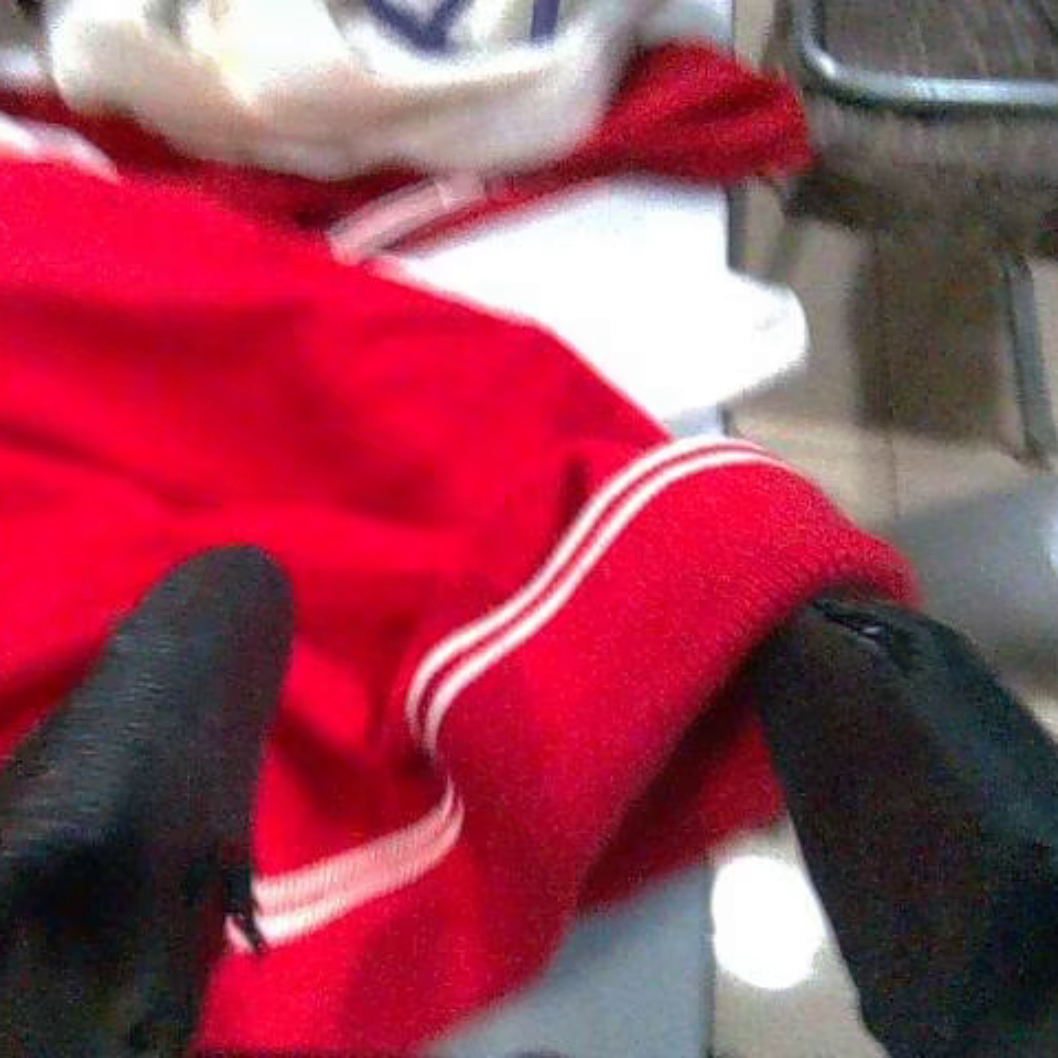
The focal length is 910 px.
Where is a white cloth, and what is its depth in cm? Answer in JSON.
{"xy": [329, 89], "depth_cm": 23.2}
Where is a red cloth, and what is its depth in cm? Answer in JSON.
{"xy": [702, 120], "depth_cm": 25.4}
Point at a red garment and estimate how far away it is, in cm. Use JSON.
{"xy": [122, 380], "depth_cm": 19.0}
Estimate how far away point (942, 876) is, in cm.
6.7
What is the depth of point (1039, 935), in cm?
6.0
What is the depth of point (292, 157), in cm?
24.8
